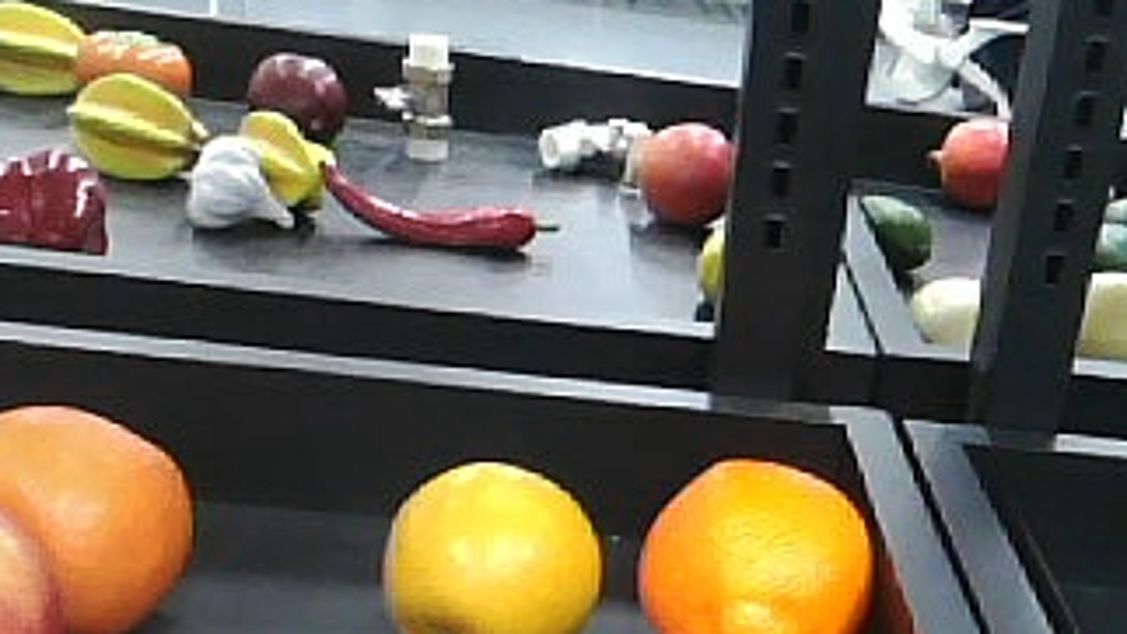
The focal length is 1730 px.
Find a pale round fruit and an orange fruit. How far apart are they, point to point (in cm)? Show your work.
Pale round fruit: at (488, 555), depth ≈ 64.2 cm
Orange fruit: at (99, 495), depth ≈ 62.9 cm
Difference in the image plane ≈ 13.9 cm
Depth difference = 64.2 - 62.9 = 1.3 cm
Distance = √(difference in the image plane² + depth difference²) = √(13.9² + 1.3²) = 14.0 cm
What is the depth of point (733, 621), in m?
0.658
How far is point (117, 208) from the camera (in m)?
1.173
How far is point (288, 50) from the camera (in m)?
1.467
